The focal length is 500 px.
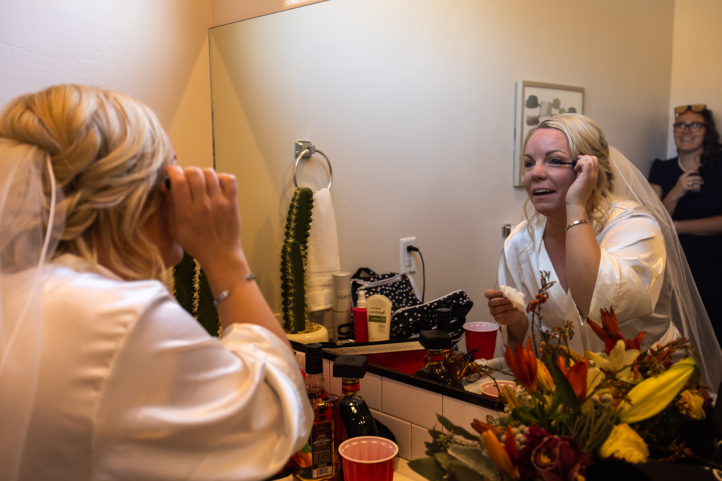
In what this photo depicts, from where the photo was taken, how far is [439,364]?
1.06 m

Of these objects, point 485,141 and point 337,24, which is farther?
point 337,24

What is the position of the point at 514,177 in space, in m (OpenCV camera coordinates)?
(0.27, -0.11, 0.90)

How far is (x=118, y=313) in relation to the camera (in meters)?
0.52

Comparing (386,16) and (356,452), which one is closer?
(356,452)

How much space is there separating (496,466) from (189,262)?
993 millimetres

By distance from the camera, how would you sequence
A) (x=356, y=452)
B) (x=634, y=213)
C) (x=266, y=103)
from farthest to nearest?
(x=266, y=103) → (x=356, y=452) → (x=634, y=213)

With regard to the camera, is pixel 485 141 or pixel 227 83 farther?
pixel 227 83

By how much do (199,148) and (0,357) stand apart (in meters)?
1.02

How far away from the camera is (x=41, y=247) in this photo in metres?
0.58

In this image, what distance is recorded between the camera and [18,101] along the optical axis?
63cm

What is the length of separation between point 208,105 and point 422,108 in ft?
2.27

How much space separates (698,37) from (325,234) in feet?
2.88

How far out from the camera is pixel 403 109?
1.17 metres

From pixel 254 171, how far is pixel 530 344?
954mm

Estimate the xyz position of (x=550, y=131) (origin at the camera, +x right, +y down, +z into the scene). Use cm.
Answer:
(32, -19, 85)

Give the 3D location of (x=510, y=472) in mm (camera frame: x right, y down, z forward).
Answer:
(183, 284, 614)

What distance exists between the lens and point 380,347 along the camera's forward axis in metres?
1.20

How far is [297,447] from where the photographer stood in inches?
24.8

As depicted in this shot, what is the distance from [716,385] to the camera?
0.75m

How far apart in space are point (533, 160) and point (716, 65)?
28 cm

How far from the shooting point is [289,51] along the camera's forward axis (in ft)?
4.59

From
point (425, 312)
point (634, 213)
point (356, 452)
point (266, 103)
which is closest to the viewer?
point (634, 213)
